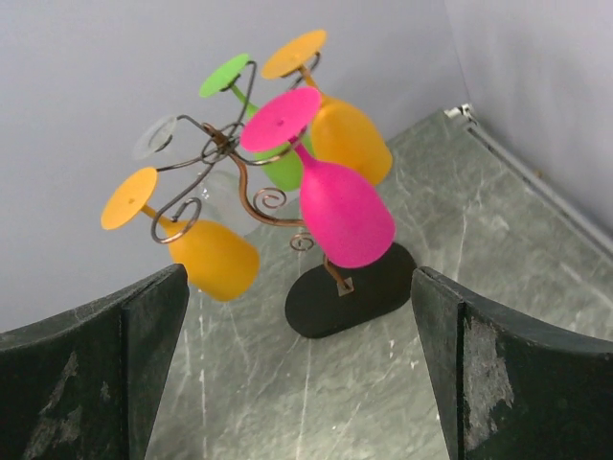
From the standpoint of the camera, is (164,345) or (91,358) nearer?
(91,358)

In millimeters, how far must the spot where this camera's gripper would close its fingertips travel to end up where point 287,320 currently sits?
473

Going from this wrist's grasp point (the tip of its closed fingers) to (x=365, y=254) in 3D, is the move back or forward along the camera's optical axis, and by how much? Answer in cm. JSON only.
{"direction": "forward", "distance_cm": 22.5}

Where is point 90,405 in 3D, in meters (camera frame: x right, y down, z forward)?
(-0.051, 0.041, 0.086)

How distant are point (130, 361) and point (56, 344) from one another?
31 millimetres

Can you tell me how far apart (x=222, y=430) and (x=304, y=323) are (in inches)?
7.86

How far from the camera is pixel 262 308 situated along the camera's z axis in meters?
0.663

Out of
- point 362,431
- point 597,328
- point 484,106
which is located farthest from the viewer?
point 484,106

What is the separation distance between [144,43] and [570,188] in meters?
0.641

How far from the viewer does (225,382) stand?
0.612 metres

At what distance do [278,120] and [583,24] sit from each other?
0.295m

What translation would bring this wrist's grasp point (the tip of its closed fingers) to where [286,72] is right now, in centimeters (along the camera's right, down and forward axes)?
(-2.2, -16.1, 20.0)

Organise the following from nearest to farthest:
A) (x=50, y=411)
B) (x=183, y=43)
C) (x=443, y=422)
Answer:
(x=50, y=411) < (x=443, y=422) < (x=183, y=43)

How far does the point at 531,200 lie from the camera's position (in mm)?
527

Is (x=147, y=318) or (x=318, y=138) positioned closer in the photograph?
(x=147, y=318)

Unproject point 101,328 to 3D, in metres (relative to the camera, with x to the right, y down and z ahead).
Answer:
(-0.051, 0.024, 0.090)

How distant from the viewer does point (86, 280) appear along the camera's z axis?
0.815 metres

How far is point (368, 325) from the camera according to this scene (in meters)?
0.542

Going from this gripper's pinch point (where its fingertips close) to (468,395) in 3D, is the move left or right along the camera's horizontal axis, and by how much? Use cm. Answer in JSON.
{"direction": "right", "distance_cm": 4.2}

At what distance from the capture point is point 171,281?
13.4cm

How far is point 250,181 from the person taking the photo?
75.0cm

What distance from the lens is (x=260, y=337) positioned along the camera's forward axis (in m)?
0.629

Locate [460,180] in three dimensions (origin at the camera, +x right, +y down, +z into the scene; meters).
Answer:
(0.238, -0.076, 0.610)

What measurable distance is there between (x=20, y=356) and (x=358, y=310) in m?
0.504

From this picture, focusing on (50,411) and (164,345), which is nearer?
(50,411)

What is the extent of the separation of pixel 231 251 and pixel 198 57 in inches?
12.87

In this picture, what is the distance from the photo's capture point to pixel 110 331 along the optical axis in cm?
9.4
